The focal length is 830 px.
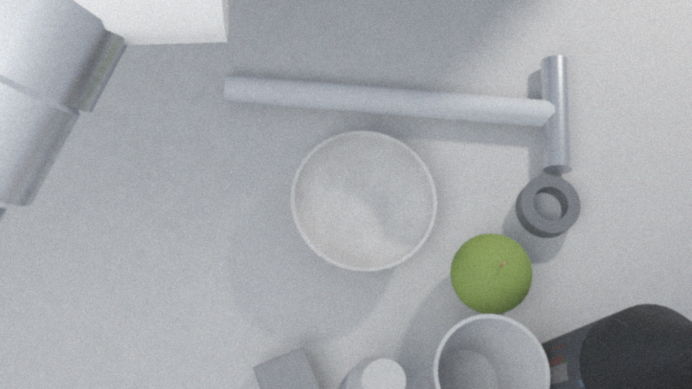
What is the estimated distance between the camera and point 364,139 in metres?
0.737

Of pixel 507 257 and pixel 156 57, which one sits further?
pixel 156 57

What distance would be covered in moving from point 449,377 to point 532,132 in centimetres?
24.5

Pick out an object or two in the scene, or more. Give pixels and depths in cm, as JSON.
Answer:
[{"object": "bowl", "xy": [364, 201], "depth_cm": 74.7}, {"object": "hammer", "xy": [432, 104], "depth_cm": 75.8}]

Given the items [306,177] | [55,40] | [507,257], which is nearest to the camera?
[55,40]

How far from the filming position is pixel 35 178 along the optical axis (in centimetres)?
33.6

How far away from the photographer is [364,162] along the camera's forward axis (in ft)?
2.465

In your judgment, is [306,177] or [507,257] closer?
[507,257]

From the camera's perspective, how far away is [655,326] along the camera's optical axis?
509 mm

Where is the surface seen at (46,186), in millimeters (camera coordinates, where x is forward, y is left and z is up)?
(731, 265, 7)

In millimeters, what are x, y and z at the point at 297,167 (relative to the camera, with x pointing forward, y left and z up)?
(755, 44, 25)

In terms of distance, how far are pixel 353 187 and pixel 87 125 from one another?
0.813ft

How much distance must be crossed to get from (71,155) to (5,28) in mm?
457

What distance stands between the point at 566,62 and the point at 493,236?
20.0 cm

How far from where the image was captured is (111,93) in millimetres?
762

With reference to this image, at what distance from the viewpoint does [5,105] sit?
12.22 inches

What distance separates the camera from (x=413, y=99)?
75.7 cm

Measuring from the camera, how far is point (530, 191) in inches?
29.38
